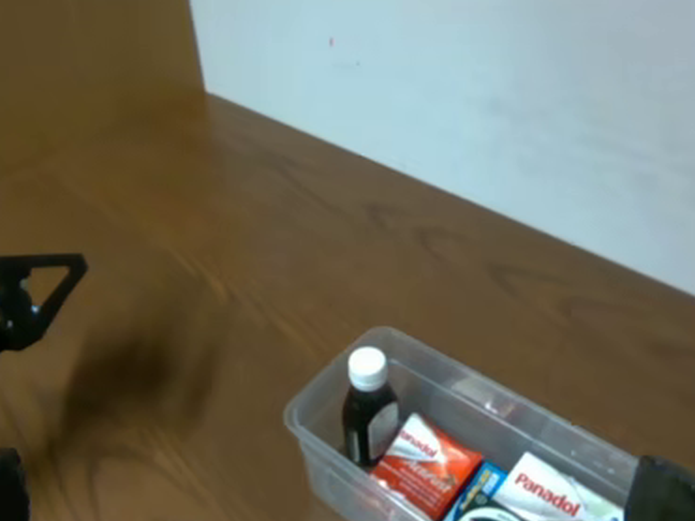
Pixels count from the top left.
### At what distance from the camera does the spot at (188,317) appear?
69.5 cm

### Report the depth value at the spot at (124,143).
105.2 cm

### what is distance of the spot at (680,424) to the camera
55.8 cm

